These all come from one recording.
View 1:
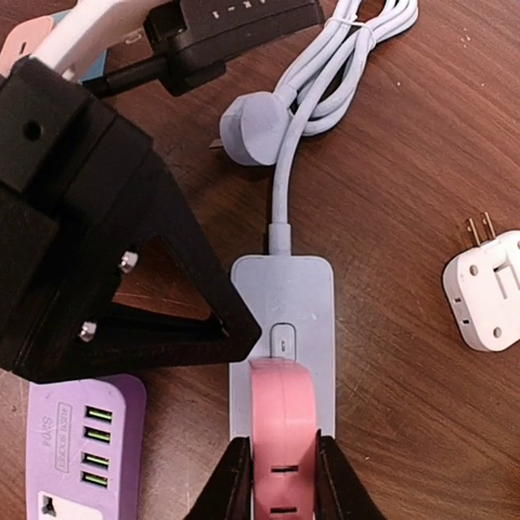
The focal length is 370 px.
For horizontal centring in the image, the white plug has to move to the left.
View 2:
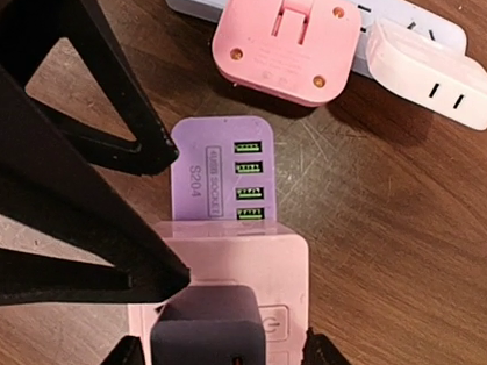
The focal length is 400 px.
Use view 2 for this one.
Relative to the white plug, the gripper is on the left.
